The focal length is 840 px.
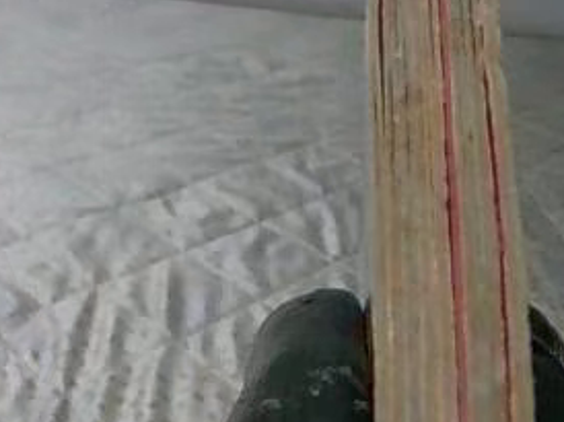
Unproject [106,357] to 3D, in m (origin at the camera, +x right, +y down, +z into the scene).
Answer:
(-0.133, 0.112, 0.643)

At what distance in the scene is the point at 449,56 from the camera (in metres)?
0.073

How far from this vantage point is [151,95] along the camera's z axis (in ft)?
3.486

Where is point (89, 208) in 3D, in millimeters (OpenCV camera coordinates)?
(-183, 0, 823)

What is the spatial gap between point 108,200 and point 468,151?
2.607ft

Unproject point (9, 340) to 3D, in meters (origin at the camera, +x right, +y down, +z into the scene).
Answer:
(-0.207, 0.100, 0.650)

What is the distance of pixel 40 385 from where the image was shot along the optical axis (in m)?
0.610

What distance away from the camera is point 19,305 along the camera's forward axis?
0.688m

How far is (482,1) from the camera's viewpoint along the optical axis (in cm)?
7.5

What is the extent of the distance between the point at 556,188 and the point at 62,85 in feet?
1.989

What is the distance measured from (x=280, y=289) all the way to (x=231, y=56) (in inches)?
21.45

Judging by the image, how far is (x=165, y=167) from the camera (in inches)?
35.89

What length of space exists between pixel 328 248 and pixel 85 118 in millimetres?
352

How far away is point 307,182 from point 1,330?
14.72 inches

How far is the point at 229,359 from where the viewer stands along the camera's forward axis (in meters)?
0.654

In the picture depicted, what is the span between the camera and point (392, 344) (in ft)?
0.218

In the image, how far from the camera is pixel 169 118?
1011 mm

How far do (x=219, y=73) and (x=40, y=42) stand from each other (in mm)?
244
